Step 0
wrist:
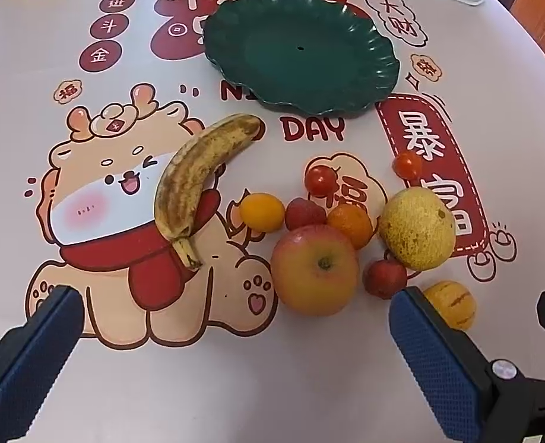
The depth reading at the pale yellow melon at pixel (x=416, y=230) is 25.6 centimetres.
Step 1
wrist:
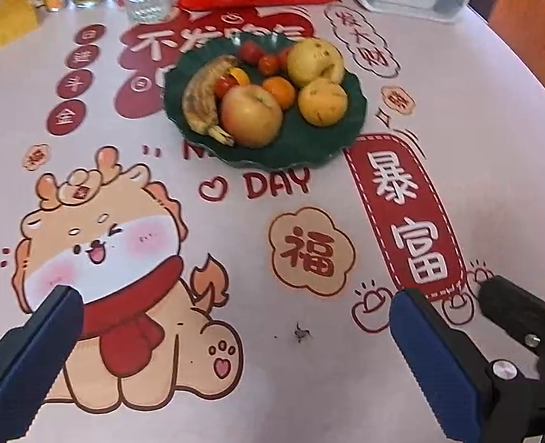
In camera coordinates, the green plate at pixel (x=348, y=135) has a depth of 38.6 centimetres.
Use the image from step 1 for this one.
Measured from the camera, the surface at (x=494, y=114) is 47.8 centimetres away.
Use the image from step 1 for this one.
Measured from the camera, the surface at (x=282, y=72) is 44.3 centimetres away.
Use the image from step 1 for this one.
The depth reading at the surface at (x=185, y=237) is 32.5 centimetres.
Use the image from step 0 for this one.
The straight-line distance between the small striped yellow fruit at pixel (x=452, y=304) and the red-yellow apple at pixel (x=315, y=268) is 11.1 centimetres.
